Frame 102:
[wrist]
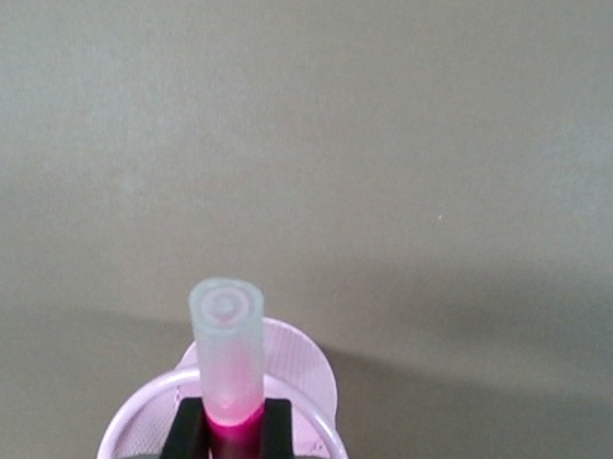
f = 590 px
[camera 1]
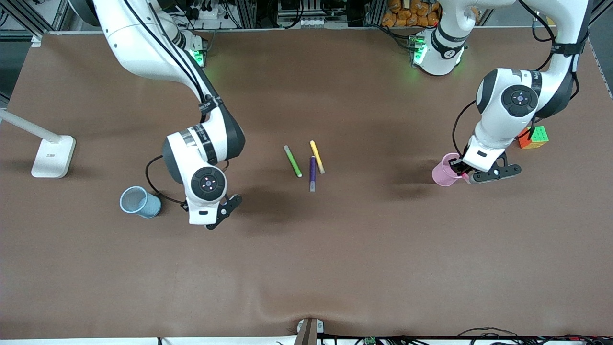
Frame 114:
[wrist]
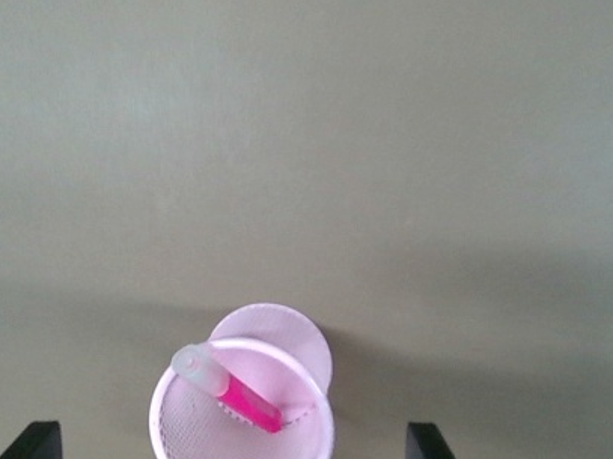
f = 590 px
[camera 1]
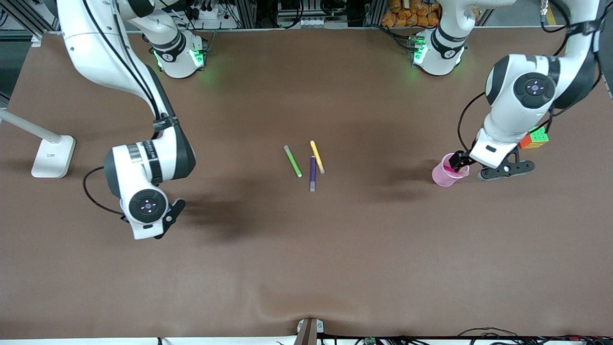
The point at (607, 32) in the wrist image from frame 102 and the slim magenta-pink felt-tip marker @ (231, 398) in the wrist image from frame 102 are 0.247 m apart.
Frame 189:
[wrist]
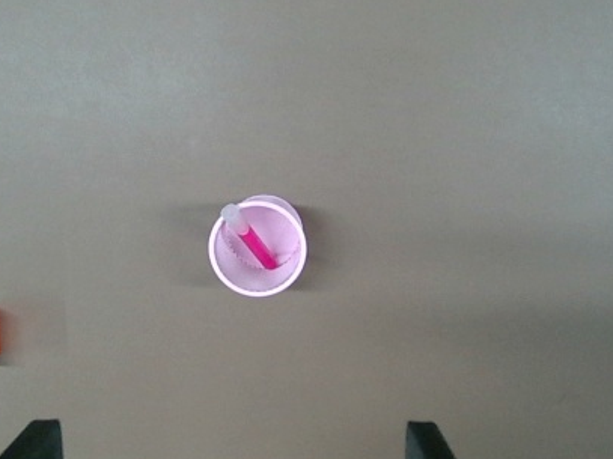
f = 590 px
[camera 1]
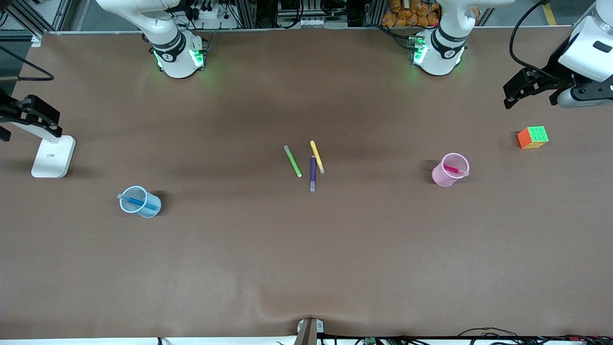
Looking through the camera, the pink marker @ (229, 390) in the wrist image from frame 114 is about 0.311 m away.
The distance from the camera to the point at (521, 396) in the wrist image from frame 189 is 0.653 m.
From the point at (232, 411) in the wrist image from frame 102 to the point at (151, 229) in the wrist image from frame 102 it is 0.170 m.
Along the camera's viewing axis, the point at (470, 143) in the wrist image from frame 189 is 0.617 m out.
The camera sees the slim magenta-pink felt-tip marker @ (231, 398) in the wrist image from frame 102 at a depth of 0.132 m.
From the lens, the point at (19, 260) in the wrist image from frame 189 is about 0.636 m away.
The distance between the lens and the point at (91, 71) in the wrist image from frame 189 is 0.609 m.
